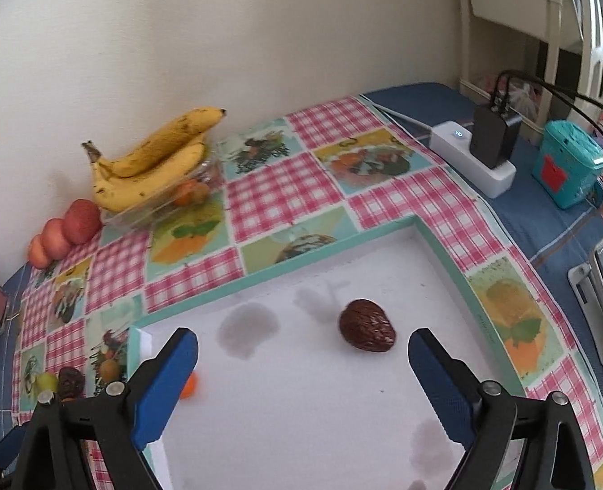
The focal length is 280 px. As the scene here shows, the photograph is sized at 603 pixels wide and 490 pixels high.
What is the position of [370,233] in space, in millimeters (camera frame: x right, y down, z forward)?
(59, -10, 231)

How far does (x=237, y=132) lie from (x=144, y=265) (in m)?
0.274

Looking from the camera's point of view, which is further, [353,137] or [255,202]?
[353,137]

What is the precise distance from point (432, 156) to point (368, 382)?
266 millimetres

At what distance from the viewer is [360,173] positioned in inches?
11.94

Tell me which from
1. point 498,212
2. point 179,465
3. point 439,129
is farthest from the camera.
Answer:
point 439,129

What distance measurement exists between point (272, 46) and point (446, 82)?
1.212 feet

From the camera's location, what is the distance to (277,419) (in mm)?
180

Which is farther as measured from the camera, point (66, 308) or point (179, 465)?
point (66, 308)

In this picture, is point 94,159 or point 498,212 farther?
point 94,159

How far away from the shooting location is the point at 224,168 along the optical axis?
393 mm

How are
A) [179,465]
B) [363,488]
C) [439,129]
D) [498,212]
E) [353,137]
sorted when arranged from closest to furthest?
[363,488] < [179,465] < [498,212] < [439,129] < [353,137]

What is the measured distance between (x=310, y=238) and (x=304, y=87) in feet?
0.990

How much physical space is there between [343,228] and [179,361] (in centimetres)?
20.9

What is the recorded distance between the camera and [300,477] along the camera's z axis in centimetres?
14.8

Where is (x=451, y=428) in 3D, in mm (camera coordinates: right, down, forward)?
(47, 57, 62)

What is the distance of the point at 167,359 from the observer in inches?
3.21

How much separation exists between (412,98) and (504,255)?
33.4 cm

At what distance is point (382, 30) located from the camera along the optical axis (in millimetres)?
362

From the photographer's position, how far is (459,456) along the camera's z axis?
0.427 feet

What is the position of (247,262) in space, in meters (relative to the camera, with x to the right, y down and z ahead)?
(-0.053, 0.017, 0.268)

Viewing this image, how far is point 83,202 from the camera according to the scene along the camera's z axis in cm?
36.8

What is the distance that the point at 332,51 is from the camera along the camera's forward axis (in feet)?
1.244
